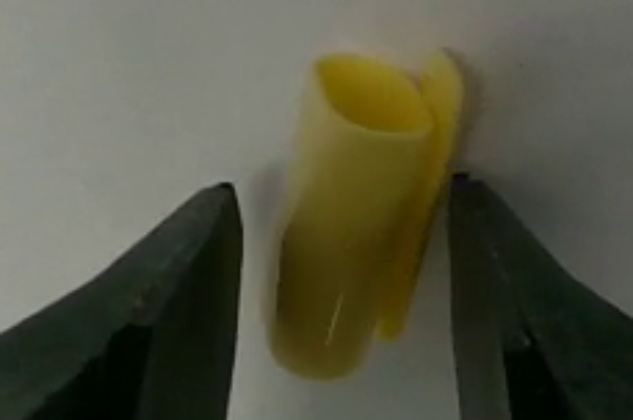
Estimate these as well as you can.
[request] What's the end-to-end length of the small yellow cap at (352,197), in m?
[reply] 0.045 meters
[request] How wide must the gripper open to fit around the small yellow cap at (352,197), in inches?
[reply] 0.8 inches
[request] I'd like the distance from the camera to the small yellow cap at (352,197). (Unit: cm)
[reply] 13.8 centimeters
